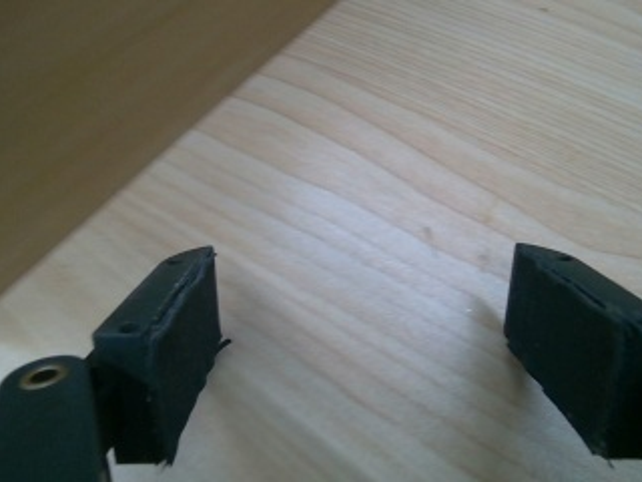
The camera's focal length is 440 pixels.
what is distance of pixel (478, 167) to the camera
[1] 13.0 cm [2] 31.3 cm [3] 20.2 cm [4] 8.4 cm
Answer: [1]
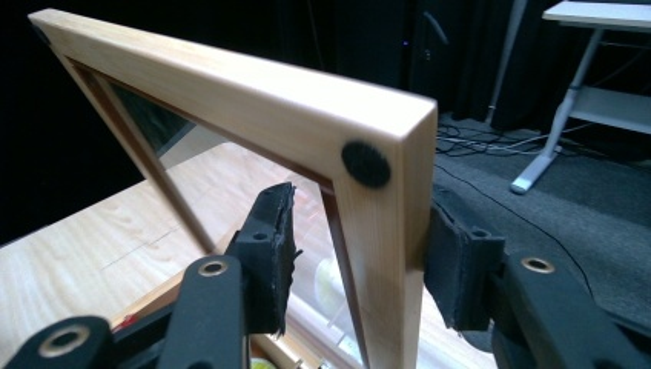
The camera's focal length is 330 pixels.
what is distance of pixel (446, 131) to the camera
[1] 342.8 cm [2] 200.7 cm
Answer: [2]
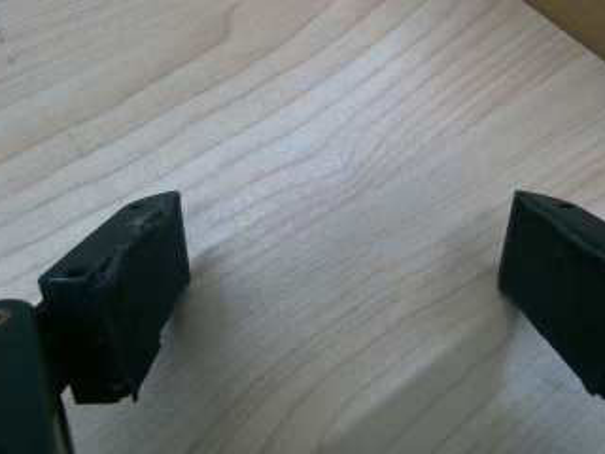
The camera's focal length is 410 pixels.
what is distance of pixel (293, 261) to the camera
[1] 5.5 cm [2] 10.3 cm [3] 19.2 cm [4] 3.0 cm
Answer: [2]
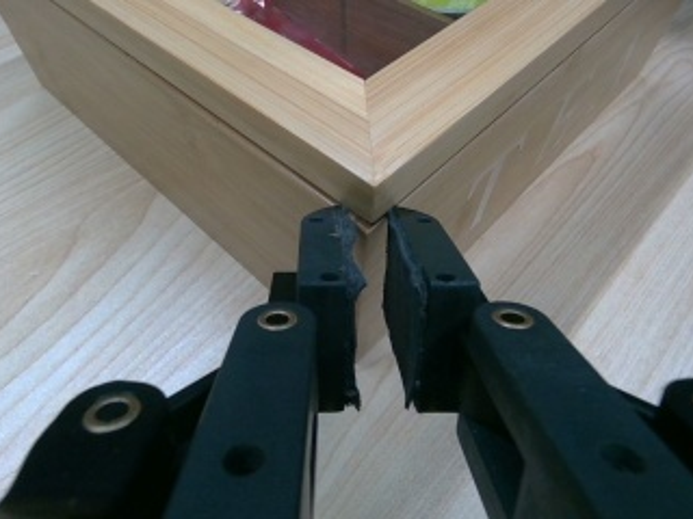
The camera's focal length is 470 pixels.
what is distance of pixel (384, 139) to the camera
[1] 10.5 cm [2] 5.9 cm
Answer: [1]
